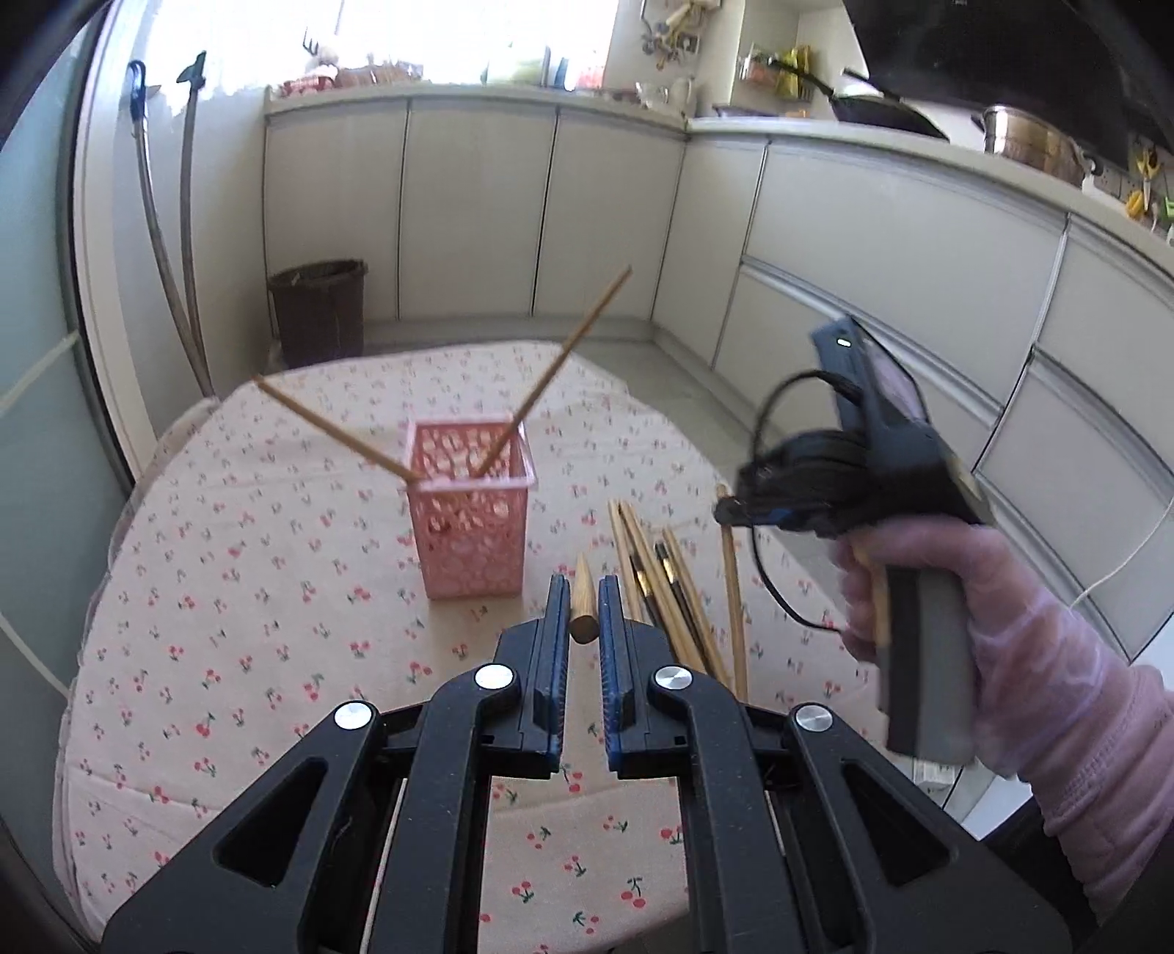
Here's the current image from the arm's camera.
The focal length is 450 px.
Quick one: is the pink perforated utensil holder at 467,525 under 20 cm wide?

Yep.

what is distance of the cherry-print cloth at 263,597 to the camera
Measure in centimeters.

26.2 cm.

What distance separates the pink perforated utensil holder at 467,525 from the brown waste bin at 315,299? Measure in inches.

34.8 in.

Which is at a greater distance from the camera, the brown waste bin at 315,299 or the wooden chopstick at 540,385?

The brown waste bin.

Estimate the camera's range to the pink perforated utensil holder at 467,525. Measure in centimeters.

25.9 cm.

